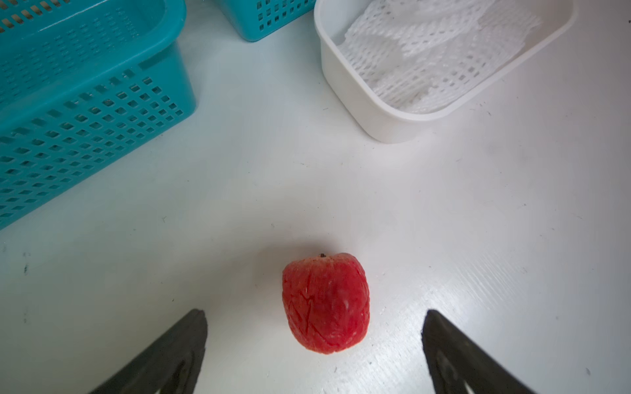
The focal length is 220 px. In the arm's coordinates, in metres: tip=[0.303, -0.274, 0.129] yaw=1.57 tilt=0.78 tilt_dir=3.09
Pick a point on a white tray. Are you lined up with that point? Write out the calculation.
White tray: pixel (359, 112)
Spot straight below the gripper: (310, 303)
Error right in the image ≈ 0.048 m
Error up in the image ≈ 0.159 m
Image right, in the arm's axes = (cos(yaw), sin(yaw)) = (cos(1.57), sin(1.57)) = (0.001, 1.000)
Image up, in the arm's axes = (-sin(yaw), cos(yaw)) = (-1.000, 0.001)
Move = error right · image right + error up · image up = 0.048 · (0.001, 1.000) + 0.159 · (-1.000, 0.001) = (-0.159, 0.048) m
Target = tip + move = (0.303, -0.274) + (-0.159, 0.048) = (0.144, -0.226) m
Distance to move = √((-0.159)² + 0.048²) = 0.166 m
Lined up (within 0.02 m)? 0.166 ≥ 0.02, so no
